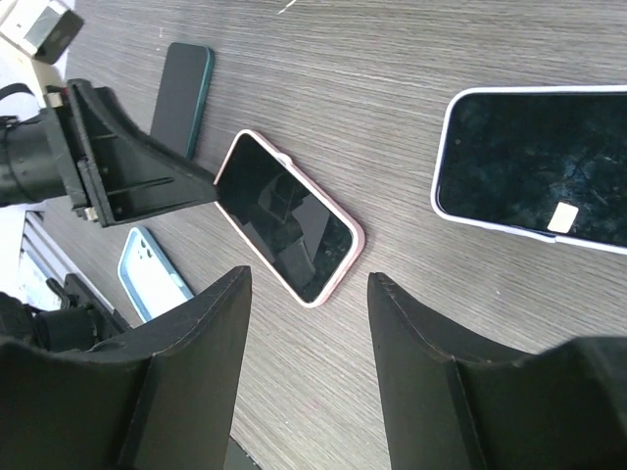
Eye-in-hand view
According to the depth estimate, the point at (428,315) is 9.6 centimetres from the camera.
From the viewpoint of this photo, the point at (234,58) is 34.4 centimetres away.
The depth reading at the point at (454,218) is 21.9 centimetres.
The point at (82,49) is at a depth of 52.9 centimetres.
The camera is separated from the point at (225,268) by 35.5 centimetres.
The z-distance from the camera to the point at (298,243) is 29.1 centimetres.
